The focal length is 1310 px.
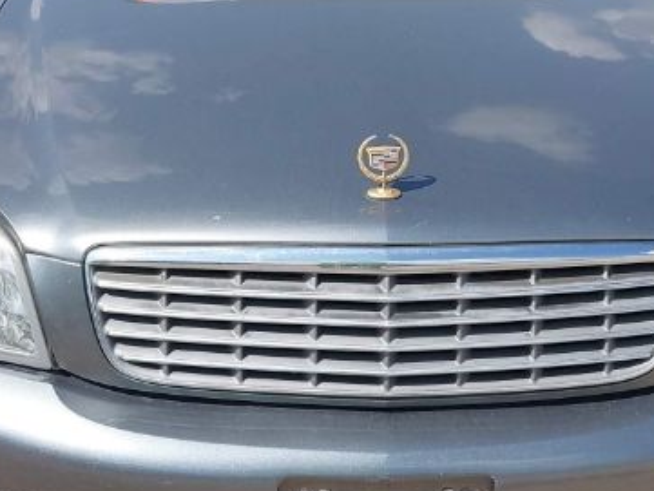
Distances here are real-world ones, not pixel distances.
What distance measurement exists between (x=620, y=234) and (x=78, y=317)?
0.99 metres

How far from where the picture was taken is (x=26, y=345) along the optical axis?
8.04ft

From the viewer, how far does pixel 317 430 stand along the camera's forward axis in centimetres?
233

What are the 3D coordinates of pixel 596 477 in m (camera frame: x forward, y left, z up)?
(2.34, -0.47, -0.40)

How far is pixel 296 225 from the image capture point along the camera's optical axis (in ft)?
7.73

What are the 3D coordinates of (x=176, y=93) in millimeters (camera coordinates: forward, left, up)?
(2772, 320, 323)

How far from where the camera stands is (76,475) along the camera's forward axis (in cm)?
236

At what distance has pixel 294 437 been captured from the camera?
2.32 meters

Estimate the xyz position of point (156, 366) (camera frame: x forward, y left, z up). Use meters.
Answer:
(2.40, 0.31, -0.22)

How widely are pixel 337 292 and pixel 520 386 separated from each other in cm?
37

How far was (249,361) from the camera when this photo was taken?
237 cm

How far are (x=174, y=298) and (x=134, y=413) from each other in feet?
0.72

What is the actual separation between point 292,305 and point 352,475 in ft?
1.02

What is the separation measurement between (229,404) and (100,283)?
32 centimetres

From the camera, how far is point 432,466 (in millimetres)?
2300

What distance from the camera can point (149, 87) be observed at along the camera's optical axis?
2.81 m

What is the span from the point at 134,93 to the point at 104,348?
64 centimetres

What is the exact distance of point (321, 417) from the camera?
236 cm
